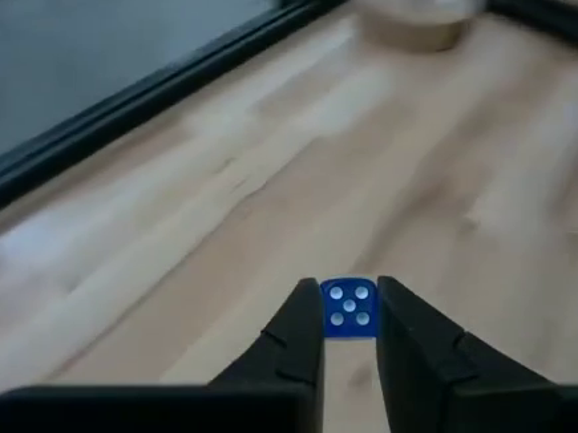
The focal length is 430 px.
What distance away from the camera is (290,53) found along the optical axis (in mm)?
464

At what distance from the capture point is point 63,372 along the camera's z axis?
0.26m

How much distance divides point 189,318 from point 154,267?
4.7cm

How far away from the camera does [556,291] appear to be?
29.0 centimetres

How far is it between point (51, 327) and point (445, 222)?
0.28 m

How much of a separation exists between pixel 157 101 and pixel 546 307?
1.164 ft

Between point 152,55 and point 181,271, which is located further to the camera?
point 152,55

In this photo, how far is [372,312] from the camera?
0.10 meters

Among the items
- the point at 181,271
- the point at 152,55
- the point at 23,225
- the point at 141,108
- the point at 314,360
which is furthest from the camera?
the point at 152,55

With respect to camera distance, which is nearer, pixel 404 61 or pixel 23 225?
pixel 23 225

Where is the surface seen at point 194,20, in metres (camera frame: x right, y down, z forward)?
(-0.490, -1.025, 2.276)

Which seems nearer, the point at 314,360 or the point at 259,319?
the point at 314,360

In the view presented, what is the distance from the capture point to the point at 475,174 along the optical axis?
35.8cm

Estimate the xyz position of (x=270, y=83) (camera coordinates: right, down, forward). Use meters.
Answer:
(-0.018, -0.133, 0.431)

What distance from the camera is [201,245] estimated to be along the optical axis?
31.1cm

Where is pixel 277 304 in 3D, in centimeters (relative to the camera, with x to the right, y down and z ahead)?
(-0.7, 5.8, 28.3)

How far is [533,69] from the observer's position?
459 mm

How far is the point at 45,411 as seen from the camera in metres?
0.04

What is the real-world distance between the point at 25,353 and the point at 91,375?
4.3 centimetres

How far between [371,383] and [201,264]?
0.447 feet

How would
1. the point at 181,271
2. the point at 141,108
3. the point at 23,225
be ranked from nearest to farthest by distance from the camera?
1. the point at 181,271
2. the point at 23,225
3. the point at 141,108

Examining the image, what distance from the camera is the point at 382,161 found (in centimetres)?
36.6

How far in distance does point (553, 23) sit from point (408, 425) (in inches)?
22.78
